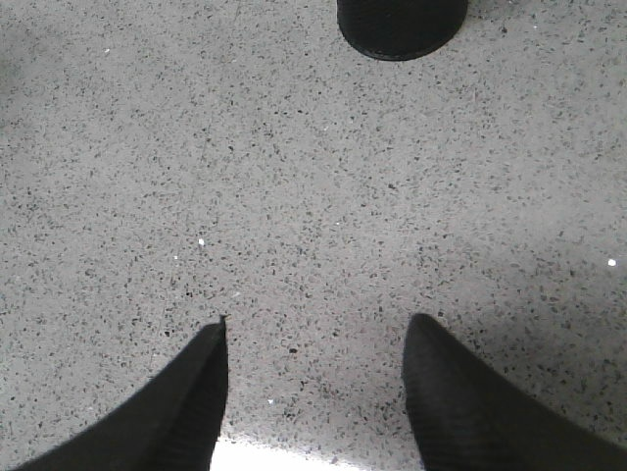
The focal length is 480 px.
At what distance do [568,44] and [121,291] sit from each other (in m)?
0.298

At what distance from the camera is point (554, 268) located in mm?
241

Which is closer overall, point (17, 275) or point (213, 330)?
point (213, 330)

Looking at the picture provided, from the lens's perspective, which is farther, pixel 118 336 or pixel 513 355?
pixel 118 336

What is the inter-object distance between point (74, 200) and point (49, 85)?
0.102 m

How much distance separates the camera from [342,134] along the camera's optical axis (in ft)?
0.954

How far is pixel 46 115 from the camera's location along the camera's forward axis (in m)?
0.345

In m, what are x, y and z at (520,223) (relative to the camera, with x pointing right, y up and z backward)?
(0.106, 0.001, -0.252)

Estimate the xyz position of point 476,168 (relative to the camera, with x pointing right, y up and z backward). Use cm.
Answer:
(8.8, 3.2, -26.7)

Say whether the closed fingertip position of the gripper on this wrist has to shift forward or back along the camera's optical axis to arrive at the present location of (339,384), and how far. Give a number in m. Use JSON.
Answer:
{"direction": "forward", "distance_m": 0.126}

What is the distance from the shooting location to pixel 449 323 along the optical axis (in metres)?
0.242

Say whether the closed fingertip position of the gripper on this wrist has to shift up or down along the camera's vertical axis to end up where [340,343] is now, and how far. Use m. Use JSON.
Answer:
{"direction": "down", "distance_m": 0.030}

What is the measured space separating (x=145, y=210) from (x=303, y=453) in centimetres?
17.0

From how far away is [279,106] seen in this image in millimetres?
307

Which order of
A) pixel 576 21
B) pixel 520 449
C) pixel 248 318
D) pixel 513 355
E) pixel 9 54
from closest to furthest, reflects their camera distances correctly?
1. pixel 520 449
2. pixel 513 355
3. pixel 248 318
4. pixel 576 21
5. pixel 9 54

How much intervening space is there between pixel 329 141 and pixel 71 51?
0.218 metres

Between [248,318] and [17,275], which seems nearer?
[248,318]

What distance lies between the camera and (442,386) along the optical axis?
0.089 m

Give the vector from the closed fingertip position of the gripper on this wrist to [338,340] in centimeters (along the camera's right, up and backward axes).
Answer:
(1.0, -2.8, -13.3)

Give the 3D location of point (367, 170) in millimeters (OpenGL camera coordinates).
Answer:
(30, 32, -280)

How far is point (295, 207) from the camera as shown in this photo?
0.921 ft

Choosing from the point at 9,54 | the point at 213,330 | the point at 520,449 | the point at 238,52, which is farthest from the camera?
the point at 9,54

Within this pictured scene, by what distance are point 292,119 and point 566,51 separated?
165mm

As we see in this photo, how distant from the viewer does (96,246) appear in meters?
0.299

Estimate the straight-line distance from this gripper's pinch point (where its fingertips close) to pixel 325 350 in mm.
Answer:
137

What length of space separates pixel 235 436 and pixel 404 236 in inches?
5.31

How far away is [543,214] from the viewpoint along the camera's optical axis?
0.251 meters
